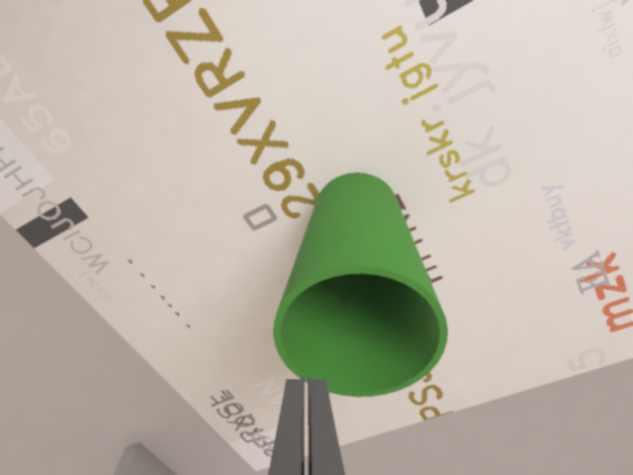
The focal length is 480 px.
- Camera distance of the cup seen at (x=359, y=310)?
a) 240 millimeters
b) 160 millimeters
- a
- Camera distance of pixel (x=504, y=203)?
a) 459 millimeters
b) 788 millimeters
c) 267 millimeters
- c
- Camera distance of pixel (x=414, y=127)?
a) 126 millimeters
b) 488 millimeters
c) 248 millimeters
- c
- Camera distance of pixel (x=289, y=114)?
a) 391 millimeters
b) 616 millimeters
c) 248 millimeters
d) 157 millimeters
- c
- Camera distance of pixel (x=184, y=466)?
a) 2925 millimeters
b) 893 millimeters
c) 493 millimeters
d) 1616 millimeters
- d
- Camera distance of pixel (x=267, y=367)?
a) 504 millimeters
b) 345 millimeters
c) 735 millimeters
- b
